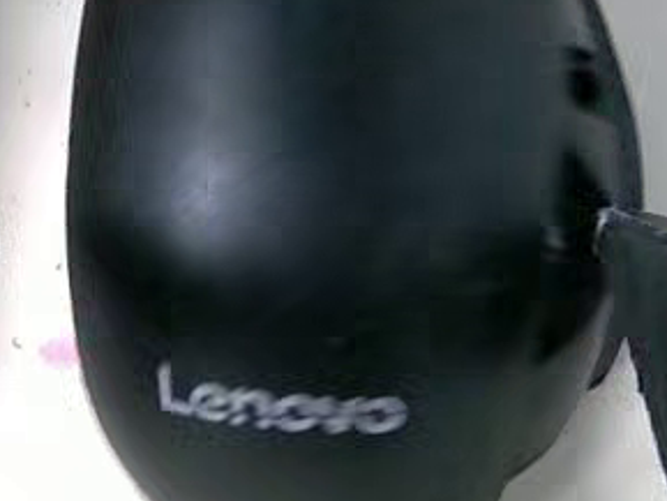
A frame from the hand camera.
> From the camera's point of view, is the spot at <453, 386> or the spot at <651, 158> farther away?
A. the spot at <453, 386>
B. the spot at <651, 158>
B. the spot at <651, 158>
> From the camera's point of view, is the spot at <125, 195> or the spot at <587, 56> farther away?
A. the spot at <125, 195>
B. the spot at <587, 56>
B. the spot at <587, 56>
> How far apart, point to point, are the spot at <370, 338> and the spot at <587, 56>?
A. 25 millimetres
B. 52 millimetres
B. 52 millimetres
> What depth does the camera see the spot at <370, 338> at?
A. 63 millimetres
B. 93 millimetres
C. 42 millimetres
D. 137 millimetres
B. 93 millimetres
